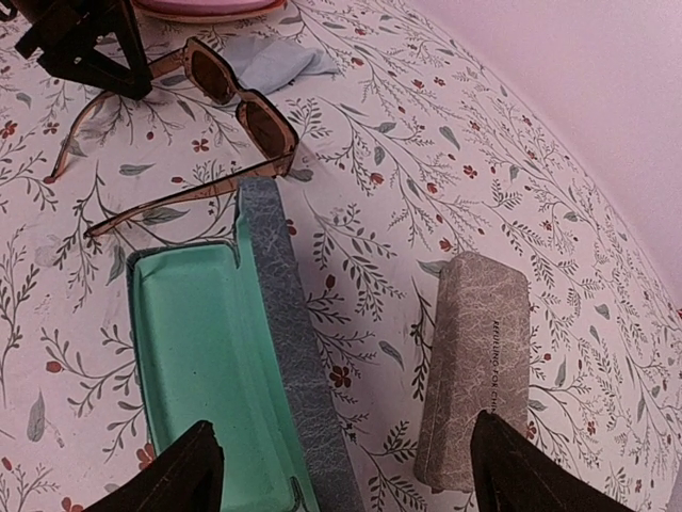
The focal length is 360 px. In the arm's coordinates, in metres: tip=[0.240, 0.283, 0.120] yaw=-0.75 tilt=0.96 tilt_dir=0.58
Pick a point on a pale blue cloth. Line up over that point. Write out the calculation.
Pale blue cloth: pixel (266, 64)
Spot straight below the gripper: (321, 437)
Offset right in the picture: about -0.038 m
Offset up in the picture: about 0.287 m
Picture right, in the arm's axes = (cos(yaw), sin(yaw)) = (cos(-0.75), sin(-0.75)) = (0.732, -0.682)
Picture up, in the arm's axes = (-sin(yaw), cos(yaw)) = (0.682, 0.732)
Move = offset right * picture right + offset up * picture up = -0.038 * (0.732, -0.682) + 0.287 * (0.682, 0.732) = (0.168, 0.236) m
New position = tip + move = (0.240, 0.283) + (0.168, 0.236) = (0.408, 0.519) m
Distance to move = sqrt(0.168^2 + 0.236^2) = 0.290 m
Lined up to begin with (within 0.02 m)? 0.290 >= 0.02, so no
